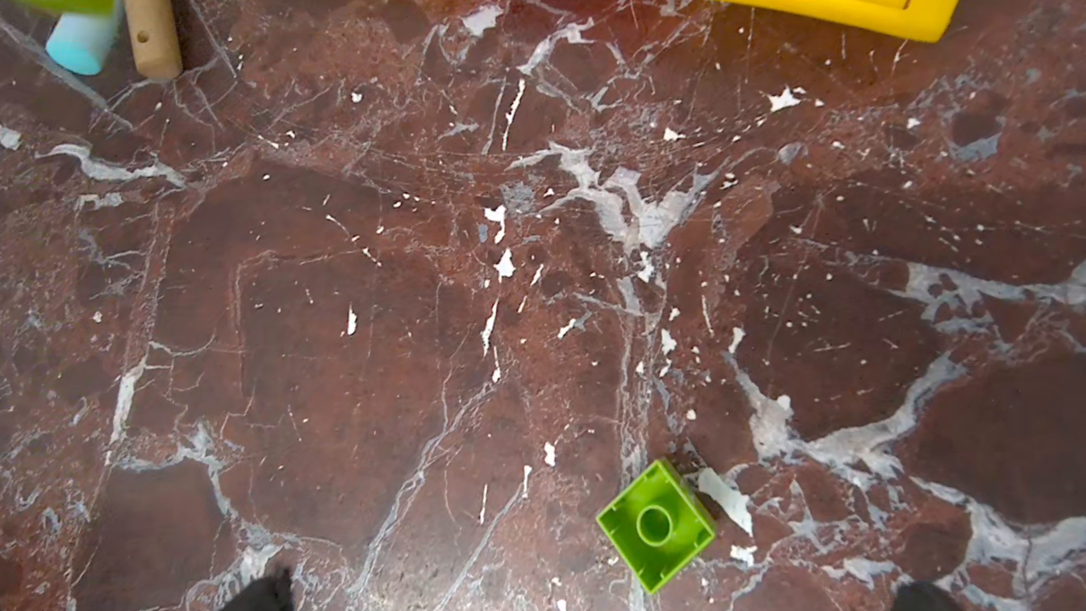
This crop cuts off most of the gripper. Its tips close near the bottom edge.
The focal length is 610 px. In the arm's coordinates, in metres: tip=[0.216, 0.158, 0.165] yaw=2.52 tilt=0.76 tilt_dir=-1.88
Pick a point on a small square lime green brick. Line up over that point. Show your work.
Small square lime green brick: pixel (655, 520)
Where the gripper would land: (679, 502)
Error right in the image ≈ -0.010 m
Error up in the image ≈ -0.006 m
Image right, in the arm's axes = (cos(yaw), sin(yaw)) = (cos(2.52), sin(2.52)) = (-0.813, 0.582)
Image up, in the arm's axes = (-sin(yaw), cos(yaw)) = (-0.582, -0.813)
Move = error right × image right + error up × image up = -0.010 × (-0.813, 0.582) + (-0.006) × (-0.582, -0.813) = (0.012, -0.001) m
Goal = tip + move = (0.216, 0.158) + (0.012, -0.001) = (0.228, 0.157) m
Length of the move = √(0.012² + (-0.001)²) = 0.012 m
Lined up already (within 0.02 m)? 0.012 < 0.02, so yes
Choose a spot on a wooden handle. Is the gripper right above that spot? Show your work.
Wooden handle: pixel (152, 39)
Where the gripper would land: (679, 502)
Error right in the image ≈ -0.288 m
Error up in the image ≈ 0.227 m
Image right, in the arm's axes = (cos(yaw), sin(yaw)) = (cos(2.52), sin(2.52)) = (-0.813, 0.582)
Image up, in the arm's axes = (-sin(yaw), cos(yaw)) = (-0.582, -0.813)
Move = error right × image right + error up × image up = -0.288 × (-0.813, 0.582) + 0.227 × (-0.582, -0.813) = (0.102, -0.352) m
Goal = tip + move = (0.216, 0.158) + (0.102, -0.352) = (0.318, -0.194) m
Length of the move = √(0.102² + (-0.352)²) = 0.366 m
Lined up (within 0.02 m)? 0.366 ≥ 0.02, so no
